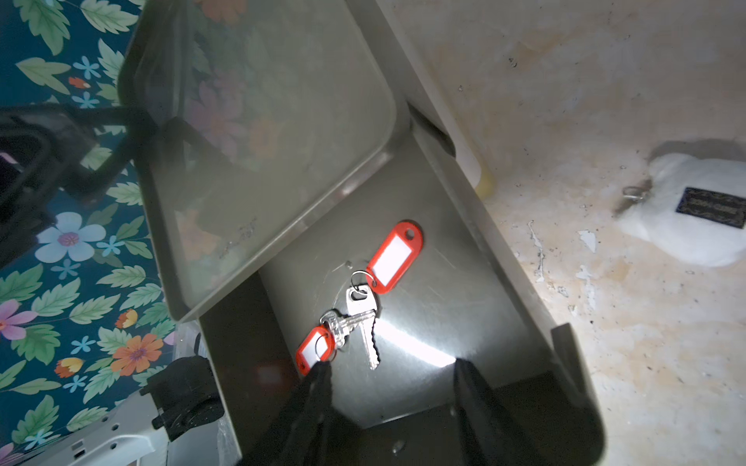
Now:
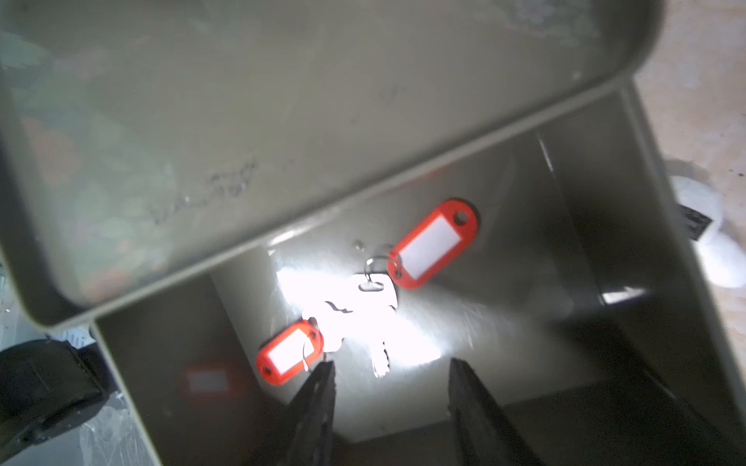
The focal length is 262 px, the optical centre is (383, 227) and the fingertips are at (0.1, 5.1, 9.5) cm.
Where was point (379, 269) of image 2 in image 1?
[364, 281]
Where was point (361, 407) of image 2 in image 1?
[365, 397]
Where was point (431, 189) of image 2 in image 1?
[388, 214]
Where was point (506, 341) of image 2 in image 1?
[462, 334]
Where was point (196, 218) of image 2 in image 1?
[234, 250]
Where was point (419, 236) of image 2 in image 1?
[383, 252]
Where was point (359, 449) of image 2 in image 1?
[367, 434]
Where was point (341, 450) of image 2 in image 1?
[356, 435]
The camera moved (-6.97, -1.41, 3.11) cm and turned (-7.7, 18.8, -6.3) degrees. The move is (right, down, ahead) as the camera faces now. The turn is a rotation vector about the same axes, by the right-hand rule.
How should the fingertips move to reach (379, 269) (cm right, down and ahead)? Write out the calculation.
In image 1: (364, 281)
Lens distortion: small
Without the rotation = (364, 281) rotated by (7.7, -18.8, 6.3) degrees = (269, 240)
Shift in x = 269 − 379 = -110 px
Pixels from centre = 269 − 383 = -114 px
Depth = (focal length × move right − pixels from centre × move ahead) ÷ shift = (262 × (-6.97) − (-114) × 3.11) ÷ (-110) = (-1826.14 − (-354.54)) ÷ (-110) = -1471.6 ÷ (-110) = 13.4 cm
Right of the camera ≈ -0.2 cm
Down from the camera ≈ 2.0 cm
From the fingertips = (right, down, depth) − fingertips = (-0.2, 2.0, 13.4) − (0.1, 5.1, 9.5) = (-0.3, -3.1, 3.9) cm
Between the fingers? no
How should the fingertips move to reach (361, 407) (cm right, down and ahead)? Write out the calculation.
In image 1: (365, 397)
Lens distortion: small
Without the rotation = (365, 397) rotated by (7.7, -18.8, 6.3) degrees = (261, 355)
Shift in x = 261 − 361 = -100 px
Pixels from centre = 261 − 383 = -122 px
Depth = (focal length × move right − pixels from centre × move ahead) ÷ shift = (262 × (-6.97) − (-122) × 3.11) ÷ (-100) = (-1826.14 − (-379.42)) ÷ (-100) = -1446.72 ÷ (-100) = 14.5 cm
Right of the camera ≈ -1.2 cm
Down from the camera ≈ 9.4 cm
From the fingertips = (right, down, depth) − fingertips = (-1.2, 9.4, 14.5) − (0.1, 5.1, 9.5) = (-1.3, 4.3, 5.0) cm
Between the fingers? no
